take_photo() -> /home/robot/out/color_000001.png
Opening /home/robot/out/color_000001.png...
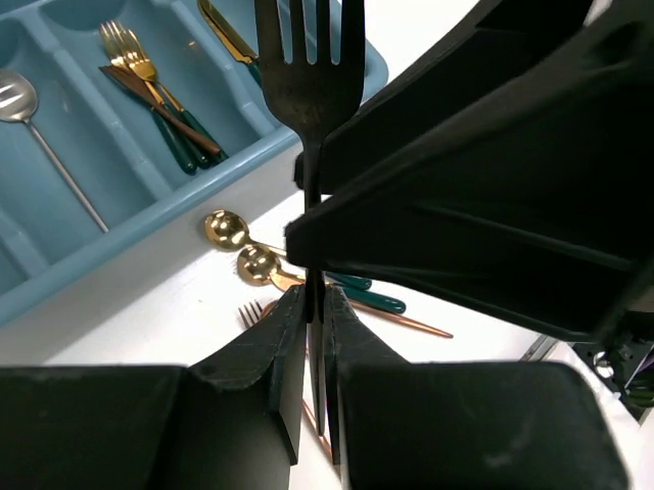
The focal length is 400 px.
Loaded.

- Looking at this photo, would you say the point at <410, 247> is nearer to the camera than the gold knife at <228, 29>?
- Yes
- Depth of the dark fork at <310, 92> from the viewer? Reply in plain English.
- Depth: 106mm.
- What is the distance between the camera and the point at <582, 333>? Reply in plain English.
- Roughly 93mm.
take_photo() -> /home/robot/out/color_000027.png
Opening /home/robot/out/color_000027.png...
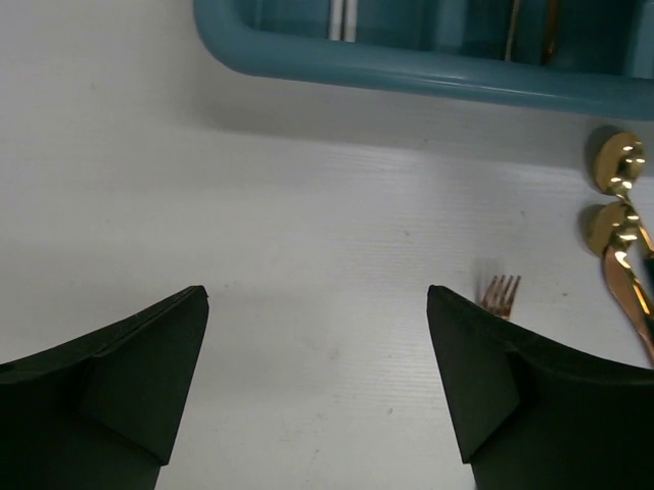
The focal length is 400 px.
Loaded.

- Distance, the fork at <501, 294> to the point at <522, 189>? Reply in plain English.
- 81mm
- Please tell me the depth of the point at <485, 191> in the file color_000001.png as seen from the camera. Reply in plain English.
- Its depth is about 86mm.
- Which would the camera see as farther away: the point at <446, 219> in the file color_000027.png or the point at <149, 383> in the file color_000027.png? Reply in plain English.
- The point at <446, 219> in the file color_000027.png is further.
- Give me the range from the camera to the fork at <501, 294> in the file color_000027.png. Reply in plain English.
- About 305mm.
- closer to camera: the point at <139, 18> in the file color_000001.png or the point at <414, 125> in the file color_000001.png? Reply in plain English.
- Going with the point at <414, 125> in the file color_000001.png.
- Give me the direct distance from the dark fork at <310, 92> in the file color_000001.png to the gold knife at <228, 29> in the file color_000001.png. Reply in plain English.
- That's roughly 453mm.
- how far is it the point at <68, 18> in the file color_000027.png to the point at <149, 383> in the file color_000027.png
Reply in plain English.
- Straight line: 283mm.
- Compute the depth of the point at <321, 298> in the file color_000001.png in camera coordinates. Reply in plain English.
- I'd estimate 134mm.
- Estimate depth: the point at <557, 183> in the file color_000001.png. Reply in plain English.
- Depth: 82mm.
